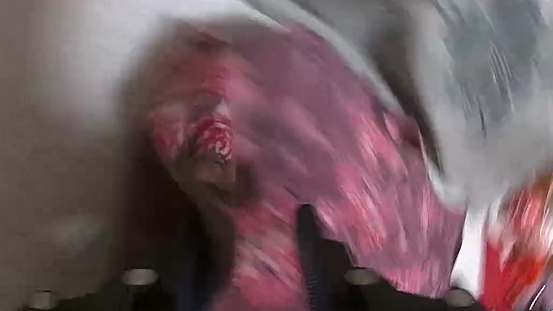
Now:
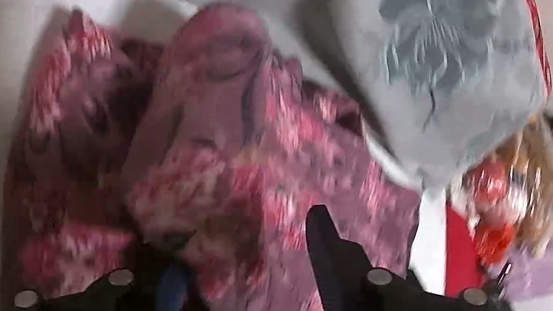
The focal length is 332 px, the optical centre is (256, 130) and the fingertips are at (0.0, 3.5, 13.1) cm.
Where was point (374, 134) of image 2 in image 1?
[428, 152]
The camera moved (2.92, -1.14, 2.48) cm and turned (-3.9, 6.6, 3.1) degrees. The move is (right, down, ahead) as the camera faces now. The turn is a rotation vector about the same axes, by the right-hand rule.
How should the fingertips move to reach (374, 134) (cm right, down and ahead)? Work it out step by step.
In image 1: (428, 152)
Lens distortion: too large to triangulate
Depth ≈ 32.9 cm
Right of the camera ≈ 12.2 cm
Down from the camera ≈ 0.3 cm
Offset = (right, down, depth) - fingertips = (12.2, 0.3, 32.9) - (0.0, 3.5, 13.1) = (12.2, -3.2, 19.8) cm
If I closed now, would that point be between the fingertips? no
